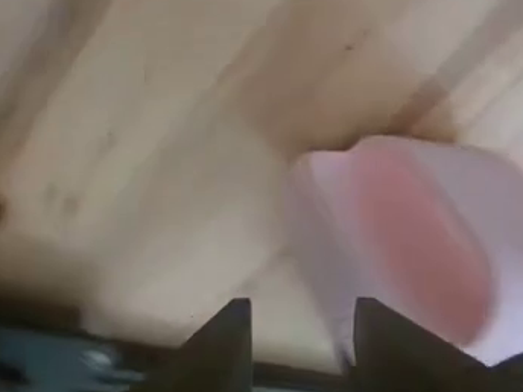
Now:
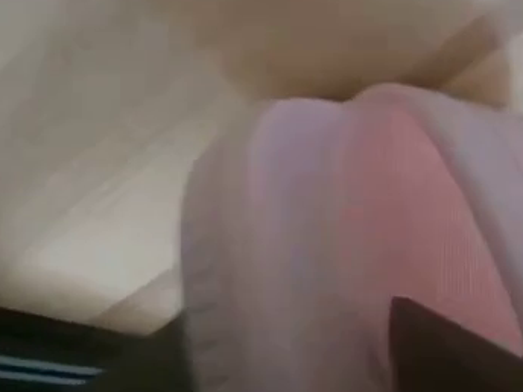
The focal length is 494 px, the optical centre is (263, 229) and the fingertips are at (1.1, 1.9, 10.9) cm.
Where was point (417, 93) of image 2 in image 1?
[395, 135]
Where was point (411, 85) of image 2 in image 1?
[391, 130]
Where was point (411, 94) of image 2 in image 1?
[391, 137]
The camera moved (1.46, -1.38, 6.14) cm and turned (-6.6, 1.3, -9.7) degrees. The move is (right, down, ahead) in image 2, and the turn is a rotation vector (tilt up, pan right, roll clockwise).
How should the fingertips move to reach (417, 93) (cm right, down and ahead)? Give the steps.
Same point in image 1: (395, 135)
Lens distortion: small, but the shift is too small to rely on once the turn is undone
Depth by eye ~ 12.2 cm
Right of the camera = (x - centre x) * depth / focal length = (417 - 263) * 12.2 / 494 = 3.8 cm
Down from the camera = (y - centre y) * depth / focal length = (93 - 229) * 12.2 / 494 = -3.4 cm
Offset = (right, down, depth) - fingertips = (3.8, -3.4, 12.2) - (1.1, 1.9, 10.9) = (2.7, -5.3, 1.3) cm
Between the fingers? no
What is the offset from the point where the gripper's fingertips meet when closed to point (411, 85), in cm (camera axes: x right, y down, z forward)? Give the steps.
Same point in image 1: (391, 130)
Lens distortion: small
With the camera's turn undone = (391, 130) rotated by (6.6, -1.3, 9.7) degrees = (403, 93)
Disparity in x = 403 - 411 = -8 px, too small to triangulate
Depth by eye ~ 13.6 cm
Right of the camera = (x - centre x) * depth / focal length = (411 - 263) * 13.6 / 494 = 4.1 cm
Down from the camera = (y - centre y) * depth / focal length = (85 - 229) * 13.6 / 494 = -4.0 cm
Offset = (right, down, depth) - fingertips = (4.1, -4.0, 13.6) - (1.1, 1.9, 10.9) = (3.0, -5.9, 2.7) cm
Between the fingers? no
